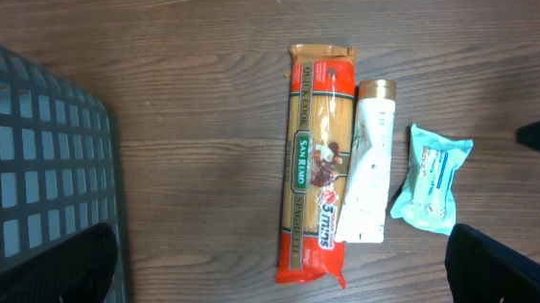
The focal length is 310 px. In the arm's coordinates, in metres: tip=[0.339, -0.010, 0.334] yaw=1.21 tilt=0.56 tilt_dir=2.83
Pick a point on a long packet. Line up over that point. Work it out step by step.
Long packet: pixel (318, 144)
Spot straight below the gripper: (282, 180)
Offset right in the image ~ 0.046 m
Offset up in the image ~ 0.049 m
Image right, in the arm's axes = (cos(yaw), sin(yaw)) = (cos(1.21), sin(1.21)) = (0.353, 0.936)
Image up, in the arm's axes = (-sin(yaw), cos(yaw)) = (-0.936, 0.353)
Move = offset right * image right + offset up * image up = 0.046 * (0.353, 0.936) + 0.049 * (-0.936, 0.353) = (-0.030, 0.060) m
Target = tip + move = (0.339, -0.010) + (-0.030, 0.060) = (0.309, 0.050) m
Length of the move = sqrt((-0.030)**2 + 0.060**2) = 0.067 m
Lined up already (within 0.02 m)? 0.067 >= 0.02, so no
